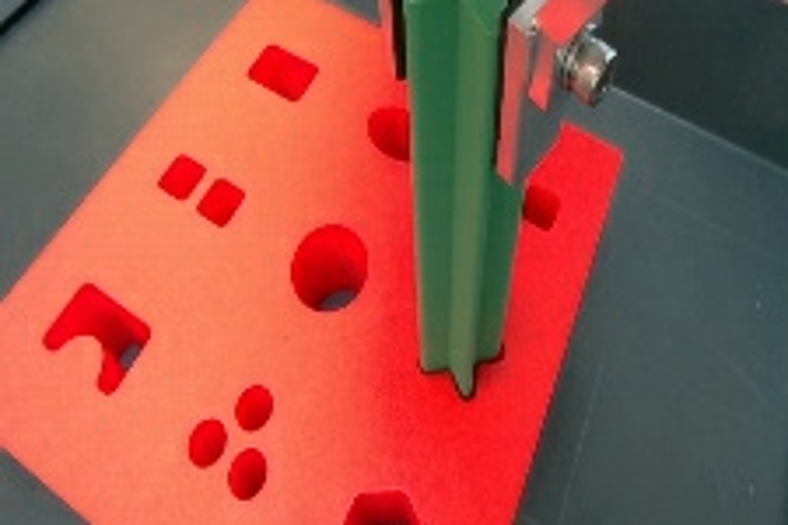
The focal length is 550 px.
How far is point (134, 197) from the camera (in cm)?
26.7
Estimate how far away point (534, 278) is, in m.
0.256
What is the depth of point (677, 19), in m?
0.334
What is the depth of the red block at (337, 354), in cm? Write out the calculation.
Physical size: about 22.8 cm
Edges: (71, 218), (530, 453)
Apparent size = sqrt((530 - 71)^2 + (453 - 218)^2) = 516 px
Depth = focal length * physical size / apparent size = 550 * 22.8 / 516 = 24.3 cm
